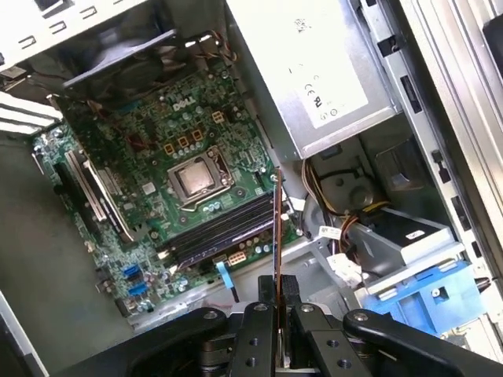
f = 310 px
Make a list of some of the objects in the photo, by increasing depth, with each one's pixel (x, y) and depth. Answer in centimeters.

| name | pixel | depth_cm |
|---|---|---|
| black cooling fan | [117, 62] | 22.0 |
| blue plastic drive bracket | [435, 301] | 22.7 |
| metal computer case | [43, 250] | 30.8 |
| green motherboard | [185, 157] | 36.4 |

